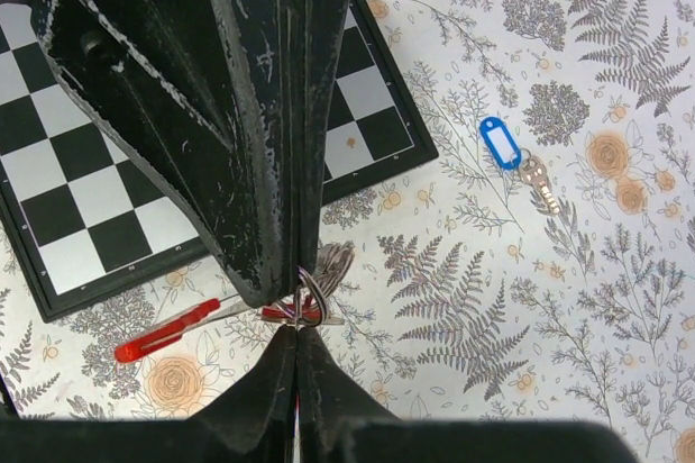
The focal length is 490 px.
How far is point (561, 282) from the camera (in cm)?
40.5
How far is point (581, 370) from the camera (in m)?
0.399
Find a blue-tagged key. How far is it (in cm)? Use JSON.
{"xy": [504, 151], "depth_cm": 40.8}
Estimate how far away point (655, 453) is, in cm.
40.0
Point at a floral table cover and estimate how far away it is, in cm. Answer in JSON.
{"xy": [528, 315], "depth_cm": 39.8}
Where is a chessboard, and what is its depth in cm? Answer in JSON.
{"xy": [101, 235], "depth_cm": 34.4}
